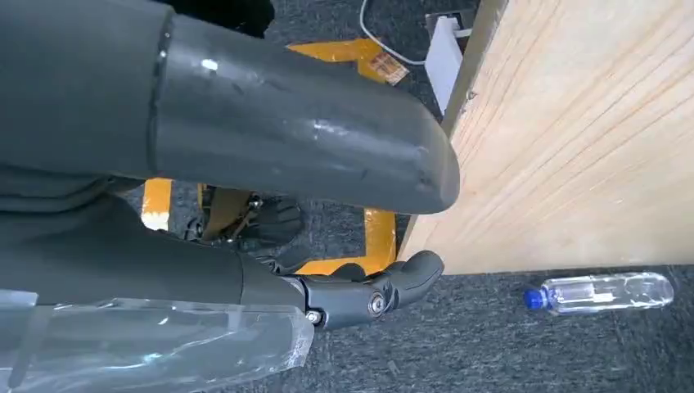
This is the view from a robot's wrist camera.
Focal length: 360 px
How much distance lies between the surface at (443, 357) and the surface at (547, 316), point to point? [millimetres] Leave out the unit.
201
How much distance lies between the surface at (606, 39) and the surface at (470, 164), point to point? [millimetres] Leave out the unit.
87
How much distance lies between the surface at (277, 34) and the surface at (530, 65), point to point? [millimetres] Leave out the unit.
893
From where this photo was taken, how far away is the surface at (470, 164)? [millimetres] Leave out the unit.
182
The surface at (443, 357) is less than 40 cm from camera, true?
No.
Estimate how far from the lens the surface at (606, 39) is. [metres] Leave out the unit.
0.100
